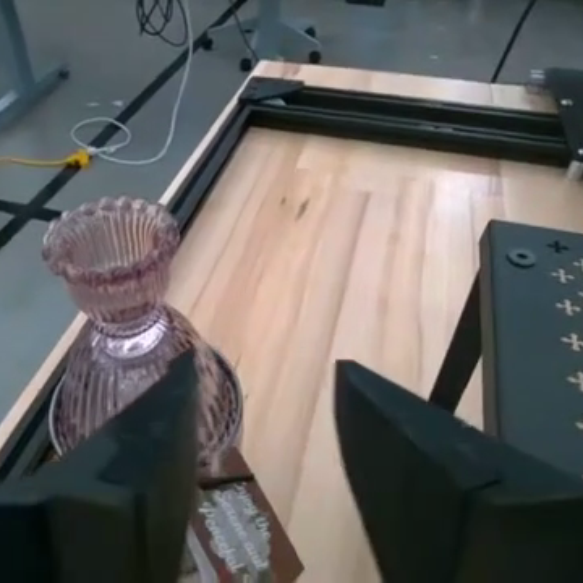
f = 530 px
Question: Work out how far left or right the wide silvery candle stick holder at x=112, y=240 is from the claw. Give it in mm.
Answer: left by 44 millimetres

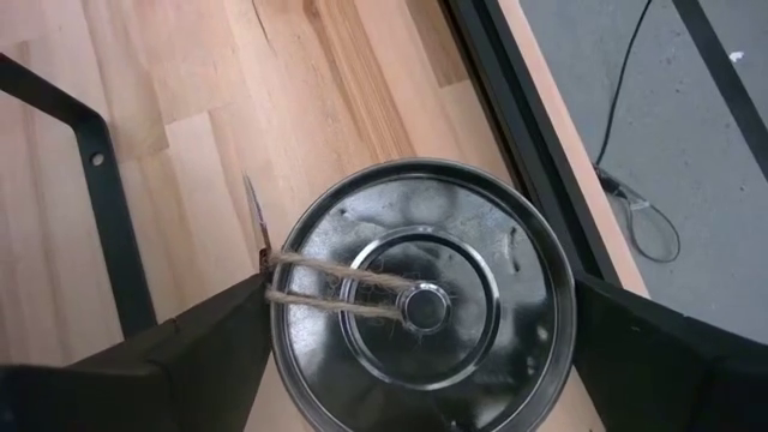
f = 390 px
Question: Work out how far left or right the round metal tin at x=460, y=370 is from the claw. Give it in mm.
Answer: right by 12 millimetres

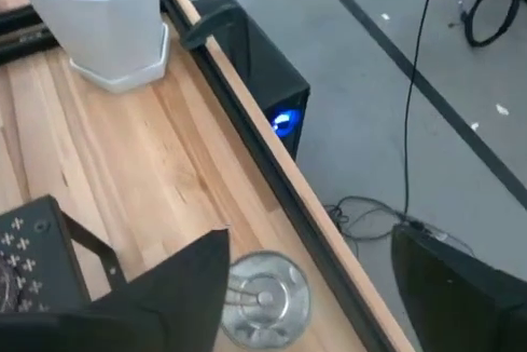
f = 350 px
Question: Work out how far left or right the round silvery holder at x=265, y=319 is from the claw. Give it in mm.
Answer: left by 21 millimetres

